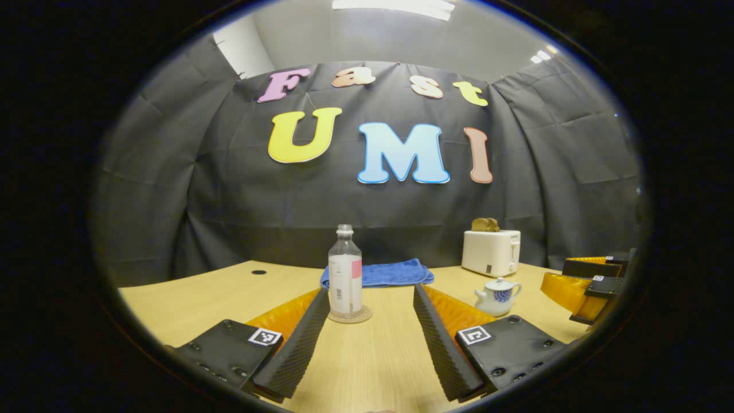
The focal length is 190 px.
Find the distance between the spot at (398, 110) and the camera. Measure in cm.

77.3cm.

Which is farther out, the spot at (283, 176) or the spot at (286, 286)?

The spot at (283, 176).

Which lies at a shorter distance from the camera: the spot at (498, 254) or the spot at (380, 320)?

The spot at (380, 320).

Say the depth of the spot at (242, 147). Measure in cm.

72.6cm.

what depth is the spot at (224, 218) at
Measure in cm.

69.3cm.

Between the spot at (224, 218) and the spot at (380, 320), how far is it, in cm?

84.2cm.

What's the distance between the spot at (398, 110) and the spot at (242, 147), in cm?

81.3cm.

